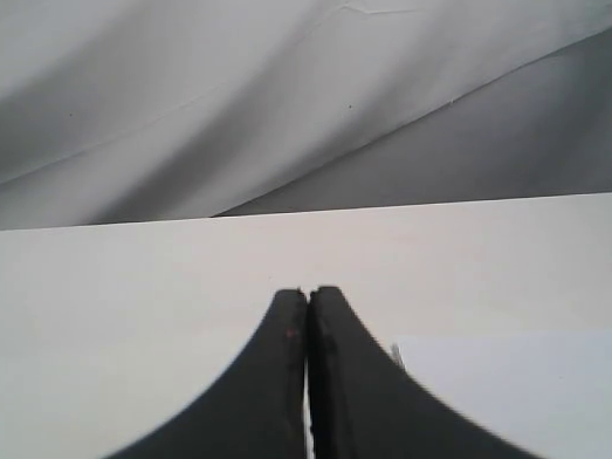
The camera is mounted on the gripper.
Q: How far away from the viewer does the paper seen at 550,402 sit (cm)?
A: 41.6 cm
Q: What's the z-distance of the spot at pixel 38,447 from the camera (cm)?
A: 38.6 cm
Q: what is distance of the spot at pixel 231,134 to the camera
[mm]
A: 914 mm
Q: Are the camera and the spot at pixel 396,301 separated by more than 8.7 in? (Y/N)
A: Y
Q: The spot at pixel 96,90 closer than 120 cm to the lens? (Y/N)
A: Y
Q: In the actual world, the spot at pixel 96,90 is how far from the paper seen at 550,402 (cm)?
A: 72.2 cm
